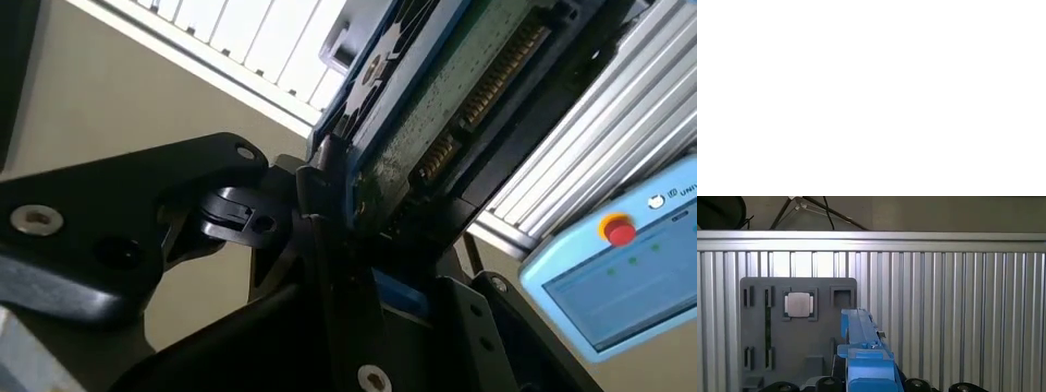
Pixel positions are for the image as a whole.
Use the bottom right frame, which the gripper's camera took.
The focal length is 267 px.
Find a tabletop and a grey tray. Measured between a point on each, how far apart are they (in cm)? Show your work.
Tabletop: pixel (961, 318), depth ≈ 50.5 cm
Grey tray: pixel (760, 338), depth ≈ 46.6 cm
Gap in the image plane ≈ 37.3 cm
Depth gap = 50.5 - 46.6 = 3.9 cm
Distance = √(gap in the image plane² + depth gap²) = √(37.3² + 3.9²) = 37.5 cm
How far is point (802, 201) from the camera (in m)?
1.172
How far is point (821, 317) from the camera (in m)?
0.471
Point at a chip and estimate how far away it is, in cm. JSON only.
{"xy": [799, 304], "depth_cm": 46.0}
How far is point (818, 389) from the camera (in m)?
0.106
